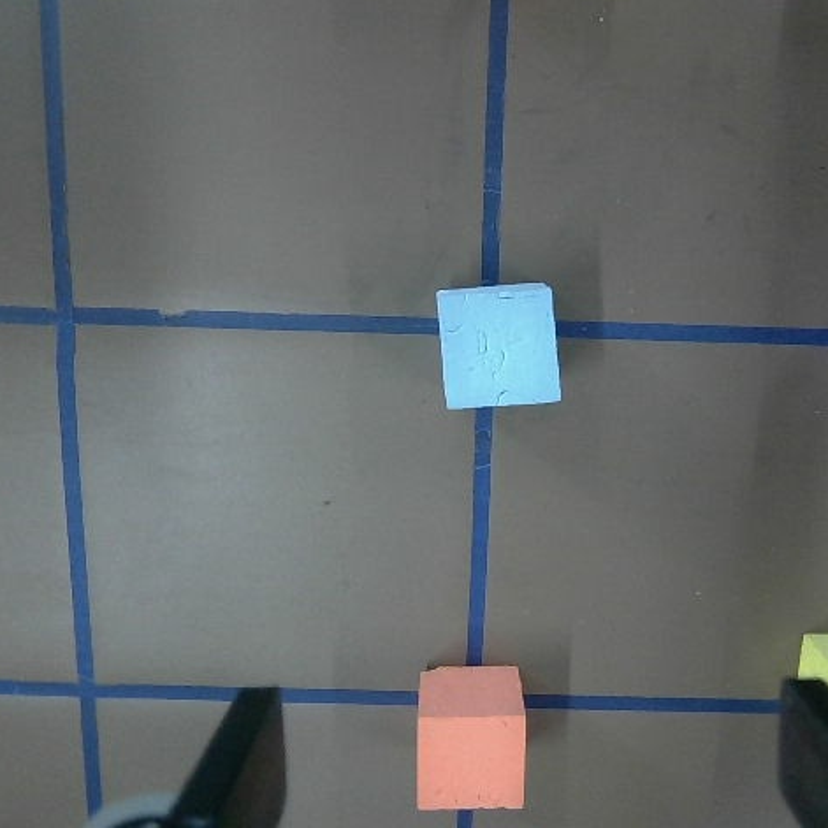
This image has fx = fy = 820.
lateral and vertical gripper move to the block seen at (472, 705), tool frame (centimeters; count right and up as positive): -1, -15
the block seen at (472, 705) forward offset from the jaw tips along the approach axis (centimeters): 30
